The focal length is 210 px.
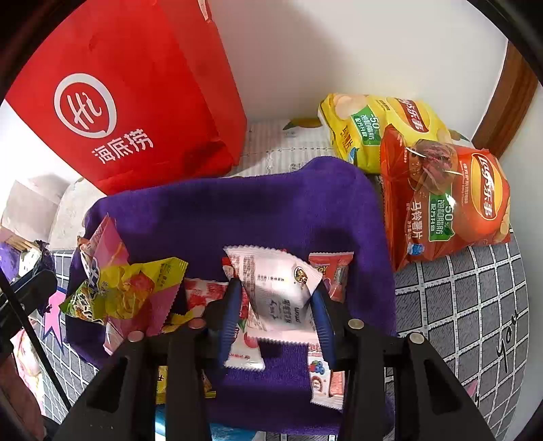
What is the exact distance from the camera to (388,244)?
0.149 meters

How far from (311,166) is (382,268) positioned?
4.35 inches

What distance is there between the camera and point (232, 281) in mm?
110

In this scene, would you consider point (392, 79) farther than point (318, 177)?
Yes

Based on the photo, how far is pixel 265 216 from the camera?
0.188m

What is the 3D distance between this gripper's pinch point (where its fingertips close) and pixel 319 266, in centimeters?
4.9

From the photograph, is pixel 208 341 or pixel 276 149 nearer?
pixel 208 341

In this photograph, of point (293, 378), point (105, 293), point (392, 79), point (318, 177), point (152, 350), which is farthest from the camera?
point (392, 79)

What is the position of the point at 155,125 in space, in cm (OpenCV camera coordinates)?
(-10.5, -9.2, 14.5)

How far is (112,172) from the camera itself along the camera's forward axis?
7.70 inches

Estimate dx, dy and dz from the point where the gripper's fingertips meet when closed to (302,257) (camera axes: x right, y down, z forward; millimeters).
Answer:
(22, -14, 44)

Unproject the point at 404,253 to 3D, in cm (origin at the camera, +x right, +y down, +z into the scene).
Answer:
(10.3, 1.8, 14.3)

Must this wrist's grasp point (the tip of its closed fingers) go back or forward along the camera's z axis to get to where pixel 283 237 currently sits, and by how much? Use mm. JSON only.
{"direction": "forward", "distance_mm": 52}

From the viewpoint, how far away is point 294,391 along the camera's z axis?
0.131m

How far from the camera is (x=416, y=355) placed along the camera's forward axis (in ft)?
0.175

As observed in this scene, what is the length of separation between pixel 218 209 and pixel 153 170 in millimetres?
95

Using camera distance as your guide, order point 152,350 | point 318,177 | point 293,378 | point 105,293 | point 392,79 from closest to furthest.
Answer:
point 152,350 < point 105,293 < point 293,378 < point 318,177 < point 392,79

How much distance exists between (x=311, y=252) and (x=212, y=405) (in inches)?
6.47

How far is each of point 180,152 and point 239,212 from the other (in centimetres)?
8.6

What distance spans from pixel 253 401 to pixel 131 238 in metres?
0.220

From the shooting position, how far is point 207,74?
13.3cm

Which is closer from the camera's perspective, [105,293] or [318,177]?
[105,293]

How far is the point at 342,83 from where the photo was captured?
221 millimetres

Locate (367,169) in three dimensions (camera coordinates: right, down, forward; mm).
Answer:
(88, -59, 181)

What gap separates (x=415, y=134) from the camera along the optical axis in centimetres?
16.7

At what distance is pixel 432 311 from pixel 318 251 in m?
0.125

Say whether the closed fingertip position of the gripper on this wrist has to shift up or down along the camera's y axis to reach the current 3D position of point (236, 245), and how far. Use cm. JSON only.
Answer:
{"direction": "up", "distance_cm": 2.3}
